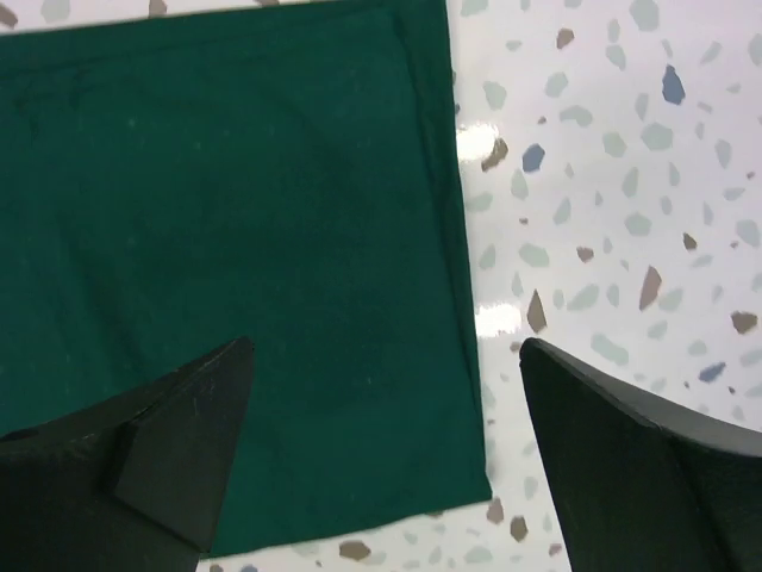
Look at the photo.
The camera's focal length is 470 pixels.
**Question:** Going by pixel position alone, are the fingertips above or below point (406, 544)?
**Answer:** above

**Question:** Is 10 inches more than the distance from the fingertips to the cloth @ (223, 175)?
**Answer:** yes

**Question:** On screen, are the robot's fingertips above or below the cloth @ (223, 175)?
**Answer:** below

